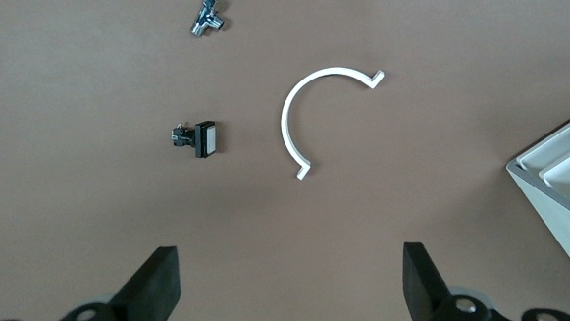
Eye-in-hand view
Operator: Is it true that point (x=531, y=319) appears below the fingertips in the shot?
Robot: Yes.
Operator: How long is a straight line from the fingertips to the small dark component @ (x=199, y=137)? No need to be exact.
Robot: Roughly 43 cm.
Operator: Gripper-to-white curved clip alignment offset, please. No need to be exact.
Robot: 4 cm right and 8 cm up, then it's aligned.
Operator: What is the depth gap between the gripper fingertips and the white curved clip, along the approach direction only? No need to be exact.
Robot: Around 39 cm to go.
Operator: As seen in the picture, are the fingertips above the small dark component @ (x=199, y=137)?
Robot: No.
